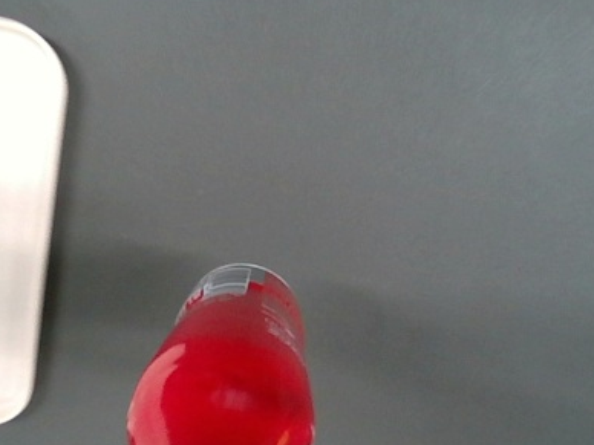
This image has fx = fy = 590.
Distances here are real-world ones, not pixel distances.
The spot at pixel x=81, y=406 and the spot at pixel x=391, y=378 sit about 22.0 cm from each other.
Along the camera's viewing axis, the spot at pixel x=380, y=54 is 36.9 cm out.
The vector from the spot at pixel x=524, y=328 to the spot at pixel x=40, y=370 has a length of 33.6 cm.
